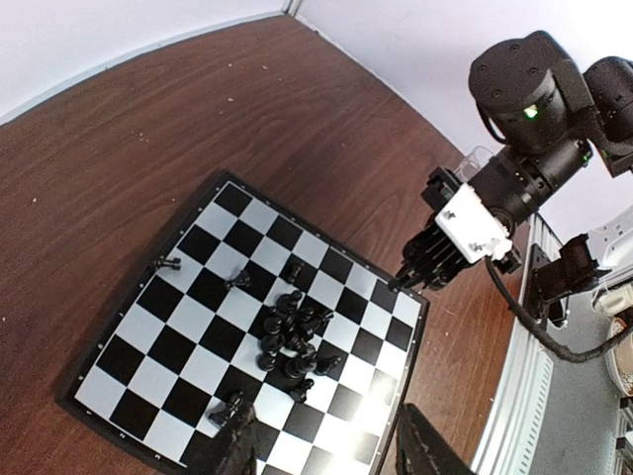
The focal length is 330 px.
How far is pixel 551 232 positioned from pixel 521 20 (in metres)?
0.484

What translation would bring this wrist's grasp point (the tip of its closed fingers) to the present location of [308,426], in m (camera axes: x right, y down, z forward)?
(-0.017, 0.102, 0.169)

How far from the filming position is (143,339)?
0.775 ft

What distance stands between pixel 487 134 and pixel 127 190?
64.2 cm

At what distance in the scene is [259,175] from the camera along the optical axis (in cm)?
37.9

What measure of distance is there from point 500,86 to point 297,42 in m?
0.513

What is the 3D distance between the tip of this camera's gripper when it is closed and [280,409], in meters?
0.191

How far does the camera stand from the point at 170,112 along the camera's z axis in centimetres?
36.3

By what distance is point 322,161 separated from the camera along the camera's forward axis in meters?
0.433

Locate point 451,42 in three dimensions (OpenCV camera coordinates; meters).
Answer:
(0.244, -0.398, 0.534)

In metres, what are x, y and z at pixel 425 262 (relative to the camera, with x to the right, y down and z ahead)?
(0.059, 0.009, 0.190)

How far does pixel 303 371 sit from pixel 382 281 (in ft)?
0.465

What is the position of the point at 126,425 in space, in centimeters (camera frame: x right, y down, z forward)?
(-15.4, 13.7, 20.0)

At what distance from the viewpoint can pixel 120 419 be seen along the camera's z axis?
0.658 ft

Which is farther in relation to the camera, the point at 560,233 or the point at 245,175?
the point at 560,233

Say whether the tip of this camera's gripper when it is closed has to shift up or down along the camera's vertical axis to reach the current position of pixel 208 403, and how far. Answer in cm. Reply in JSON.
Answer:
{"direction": "down", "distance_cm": 7.2}

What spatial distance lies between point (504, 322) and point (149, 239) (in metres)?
0.492

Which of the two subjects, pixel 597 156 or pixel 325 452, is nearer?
pixel 325 452

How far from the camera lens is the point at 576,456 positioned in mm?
403

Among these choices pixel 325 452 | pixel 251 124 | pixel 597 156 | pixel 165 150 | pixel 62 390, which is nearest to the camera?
pixel 62 390

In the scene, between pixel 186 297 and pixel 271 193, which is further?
pixel 271 193

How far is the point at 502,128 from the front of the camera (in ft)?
0.606

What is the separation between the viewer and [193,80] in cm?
40.2

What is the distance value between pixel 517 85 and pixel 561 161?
8.2cm

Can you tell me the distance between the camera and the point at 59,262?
0.239 metres

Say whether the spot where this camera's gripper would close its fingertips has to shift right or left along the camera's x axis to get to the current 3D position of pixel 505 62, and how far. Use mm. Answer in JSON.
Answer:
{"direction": "right", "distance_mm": 112}

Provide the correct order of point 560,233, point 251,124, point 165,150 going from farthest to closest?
point 560,233 → point 251,124 → point 165,150
